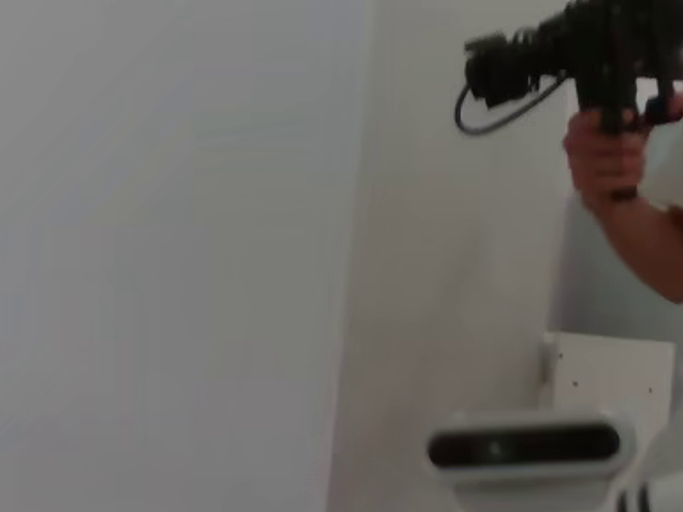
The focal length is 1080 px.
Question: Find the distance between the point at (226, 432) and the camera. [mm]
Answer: Approximately 774 mm.

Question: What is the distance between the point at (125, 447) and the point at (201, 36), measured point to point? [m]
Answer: Roughly 0.309 m in a straight line.

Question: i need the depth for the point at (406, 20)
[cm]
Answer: It's 165.7 cm away.

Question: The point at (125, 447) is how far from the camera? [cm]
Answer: I'd estimate 76.8 cm.

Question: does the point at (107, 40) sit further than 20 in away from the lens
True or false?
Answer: True.

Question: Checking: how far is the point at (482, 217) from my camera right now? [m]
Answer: 1.631 m, roughly.

